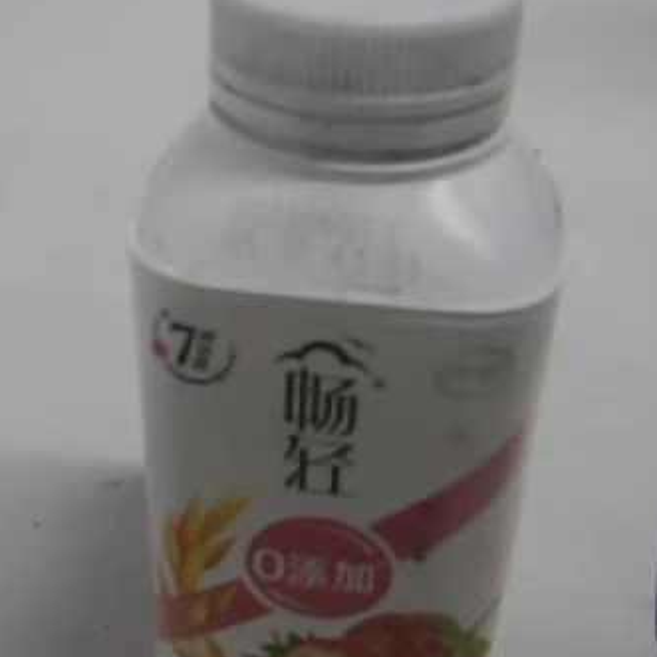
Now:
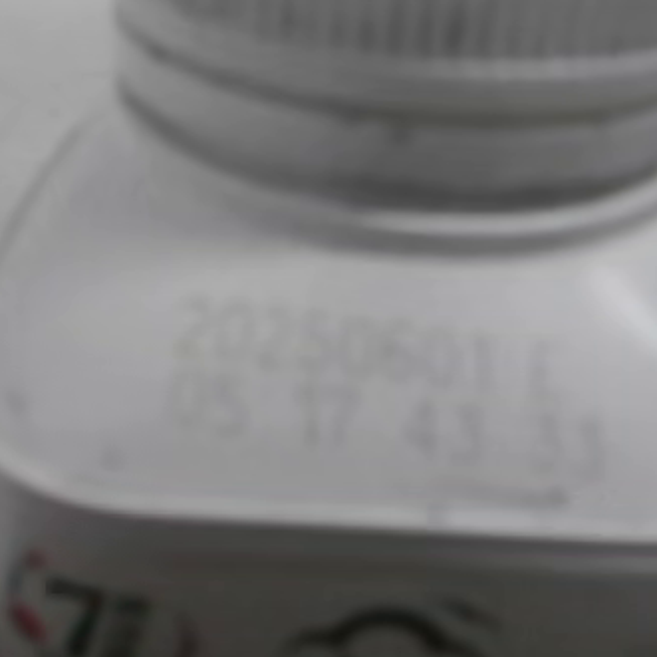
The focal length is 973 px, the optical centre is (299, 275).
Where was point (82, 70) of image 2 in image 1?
hidden
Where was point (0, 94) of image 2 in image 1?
hidden
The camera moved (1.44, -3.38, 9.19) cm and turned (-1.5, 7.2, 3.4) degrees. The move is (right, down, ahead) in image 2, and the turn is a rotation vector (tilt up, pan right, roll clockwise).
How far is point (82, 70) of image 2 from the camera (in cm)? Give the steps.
In image 1: hidden, so can't triangulate
Estimated depth ≈ 32.0 cm
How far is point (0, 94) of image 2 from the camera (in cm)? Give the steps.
In image 1: hidden, so can't triangulate
Estimated depth ≈ 30.1 cm
